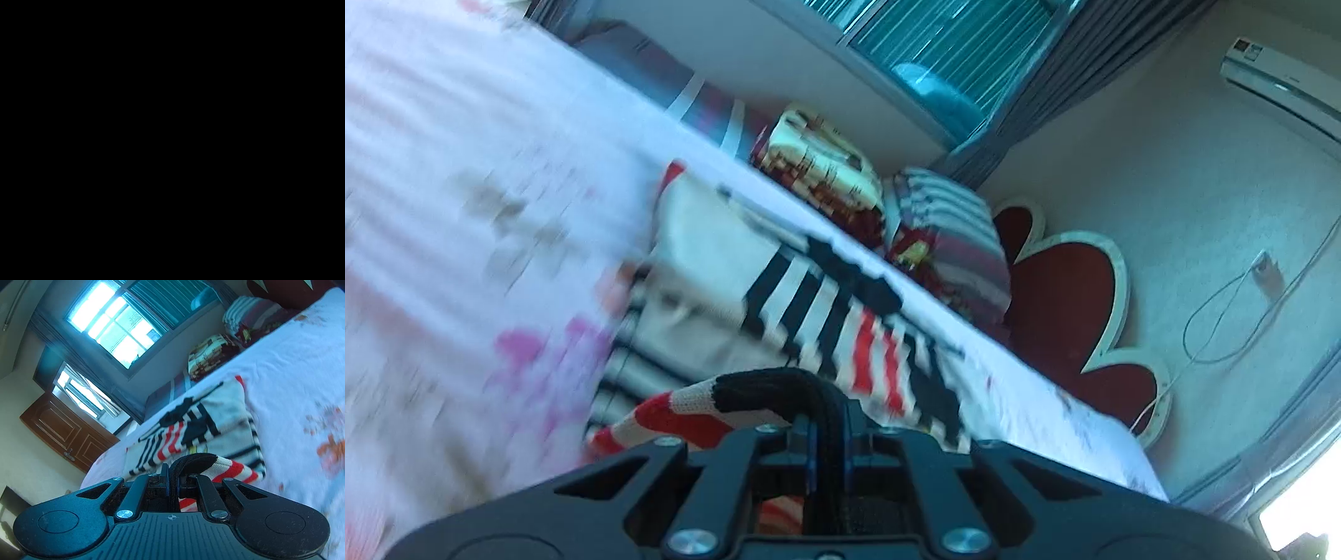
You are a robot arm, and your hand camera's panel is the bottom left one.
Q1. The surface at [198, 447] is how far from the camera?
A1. Approximately 36.7 cm.

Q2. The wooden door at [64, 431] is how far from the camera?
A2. Approximately 209.2 cm.

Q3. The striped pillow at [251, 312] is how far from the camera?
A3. Approximately 93.5 cm.

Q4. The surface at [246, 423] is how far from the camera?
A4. Approximately 29.6 cm.

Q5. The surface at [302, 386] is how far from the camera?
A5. Approximately 24.2 cm.

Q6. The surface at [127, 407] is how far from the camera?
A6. Approximately 210.6 cm.

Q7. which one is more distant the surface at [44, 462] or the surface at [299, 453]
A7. The surface at [44, 462].

